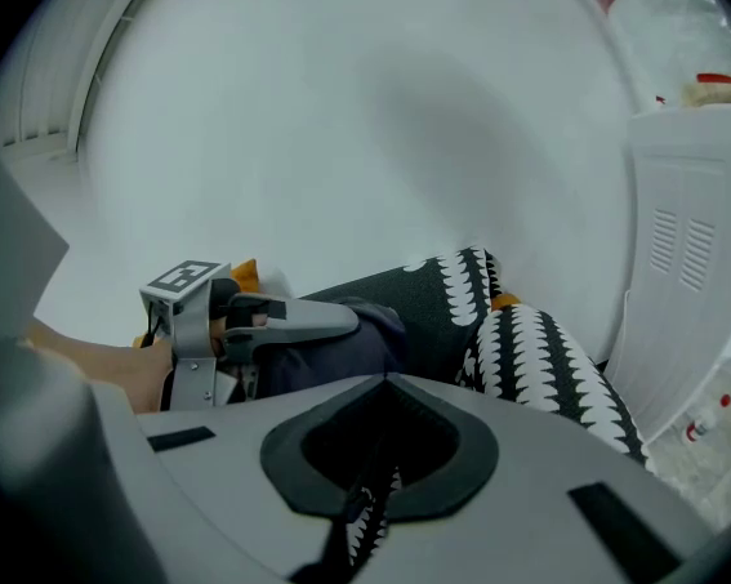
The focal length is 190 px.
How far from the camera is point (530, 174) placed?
0.800ft

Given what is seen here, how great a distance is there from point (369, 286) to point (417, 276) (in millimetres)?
105

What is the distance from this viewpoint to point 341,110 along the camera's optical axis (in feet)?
0.920

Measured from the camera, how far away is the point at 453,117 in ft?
0.793

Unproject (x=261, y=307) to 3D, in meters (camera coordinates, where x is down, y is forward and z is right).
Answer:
(0.013, 0.149, -0.083)

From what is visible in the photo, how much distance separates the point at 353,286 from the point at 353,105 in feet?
1.199

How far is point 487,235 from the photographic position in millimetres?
320

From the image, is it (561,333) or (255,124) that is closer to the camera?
(561,333)

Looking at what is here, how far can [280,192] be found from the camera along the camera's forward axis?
1.271 feet

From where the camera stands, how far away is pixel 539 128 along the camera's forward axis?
19.7 centimetres

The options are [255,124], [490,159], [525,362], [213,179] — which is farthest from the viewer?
[213,179]

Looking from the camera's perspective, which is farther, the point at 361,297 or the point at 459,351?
the point at 361,297

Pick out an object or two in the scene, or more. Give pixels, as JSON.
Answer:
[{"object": "backpack", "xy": [357, 343]}]

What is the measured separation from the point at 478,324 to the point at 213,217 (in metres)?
0.700

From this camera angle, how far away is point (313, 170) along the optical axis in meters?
0.349

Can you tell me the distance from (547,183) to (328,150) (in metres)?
0.427

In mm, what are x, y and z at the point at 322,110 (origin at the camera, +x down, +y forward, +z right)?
(-347, 287, -91)

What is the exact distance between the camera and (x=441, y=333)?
0.335 m
